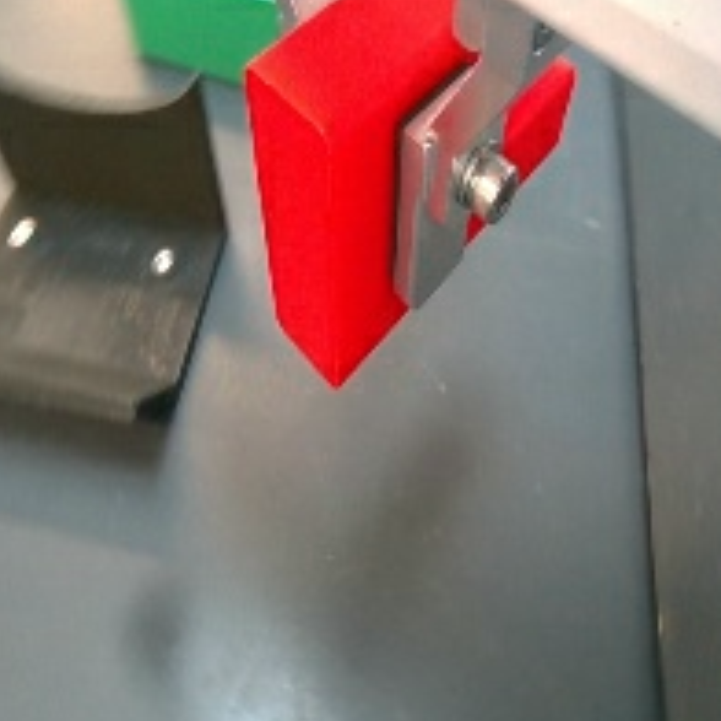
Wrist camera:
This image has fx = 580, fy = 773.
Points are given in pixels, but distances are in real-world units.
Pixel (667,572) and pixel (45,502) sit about 24.9 centimeters from each other.
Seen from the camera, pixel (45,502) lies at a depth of 23.9 centimeters.
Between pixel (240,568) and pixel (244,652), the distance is 2.4 centimeters.
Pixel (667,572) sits 21.9 centimeters from the camera.
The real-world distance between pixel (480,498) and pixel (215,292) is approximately 14.7 centimeters.
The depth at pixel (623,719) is 20.9 centimeters.
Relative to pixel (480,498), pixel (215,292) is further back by 4.2 centimeters.
